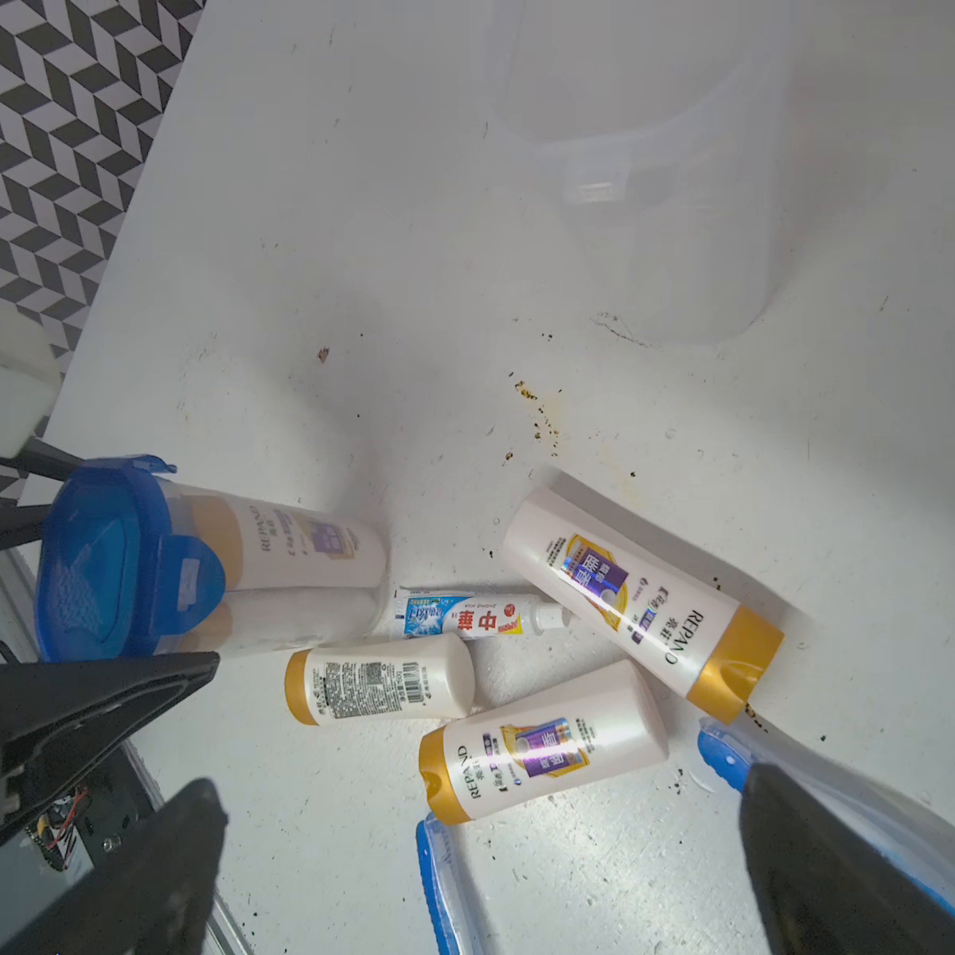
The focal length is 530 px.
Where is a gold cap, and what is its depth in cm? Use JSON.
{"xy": [738, 661], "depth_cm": 20.2}
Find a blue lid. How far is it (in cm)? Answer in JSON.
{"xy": [134, 582], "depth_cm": 18.8}
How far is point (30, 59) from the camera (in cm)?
46.1
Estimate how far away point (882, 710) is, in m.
0.196
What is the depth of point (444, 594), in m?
0.285
